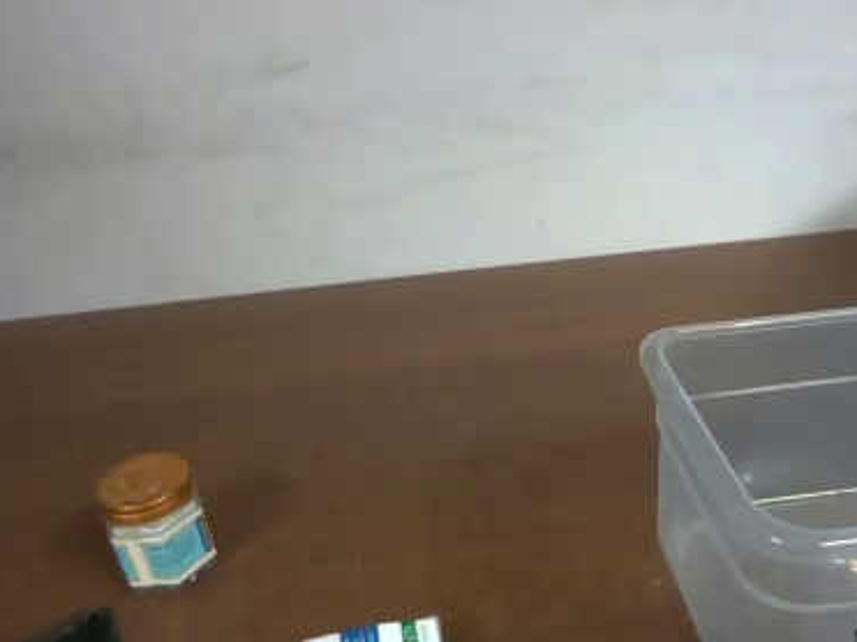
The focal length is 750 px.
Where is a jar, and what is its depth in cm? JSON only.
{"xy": [153, 516], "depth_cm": 31.8}
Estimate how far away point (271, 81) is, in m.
0.55
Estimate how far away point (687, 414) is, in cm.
26.3
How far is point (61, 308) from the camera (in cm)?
60.5
